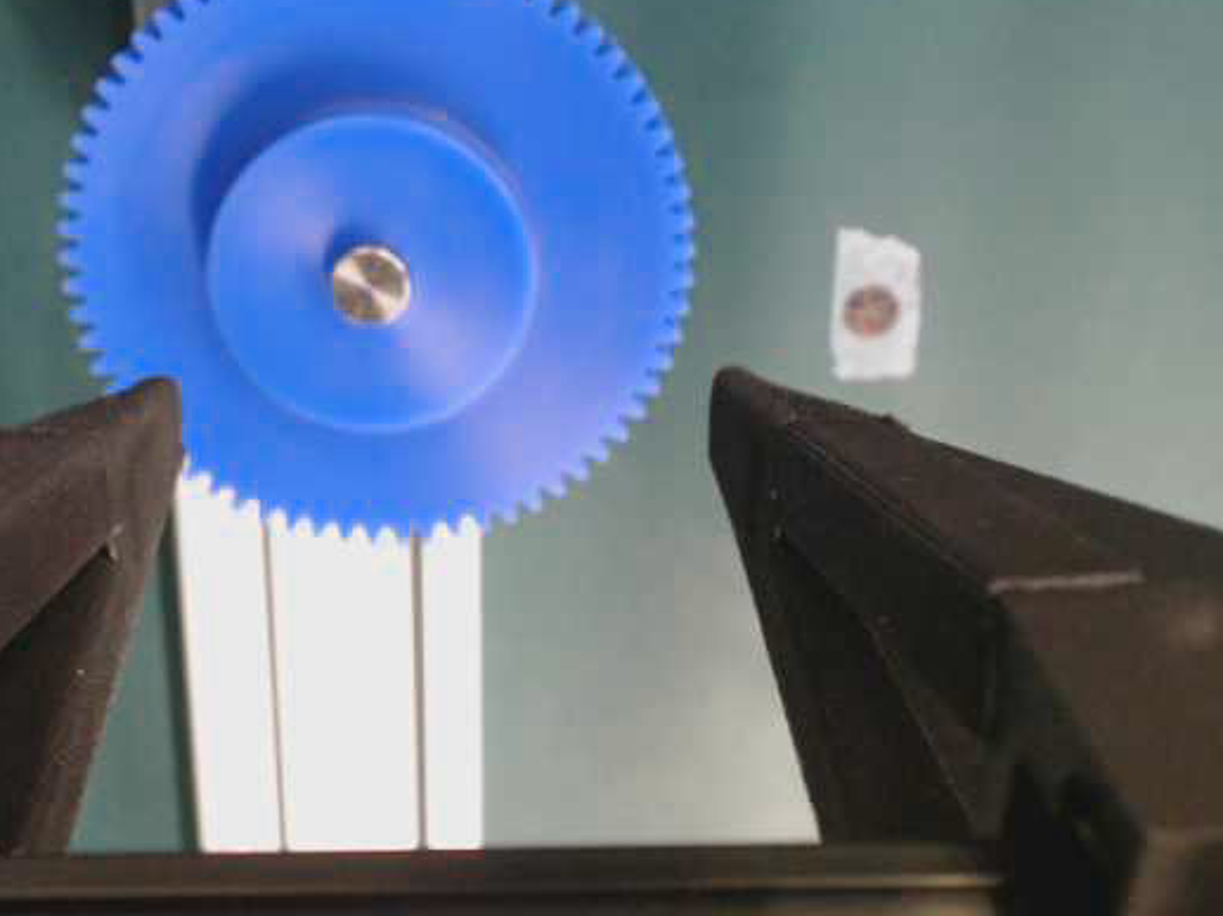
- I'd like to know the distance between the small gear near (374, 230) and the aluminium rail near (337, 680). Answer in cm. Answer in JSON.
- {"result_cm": 13.1}
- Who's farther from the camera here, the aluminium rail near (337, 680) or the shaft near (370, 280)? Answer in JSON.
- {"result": "aluminium rail"}
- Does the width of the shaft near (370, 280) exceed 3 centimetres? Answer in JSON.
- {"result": false}
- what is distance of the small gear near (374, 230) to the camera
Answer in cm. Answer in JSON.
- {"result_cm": 22.8}
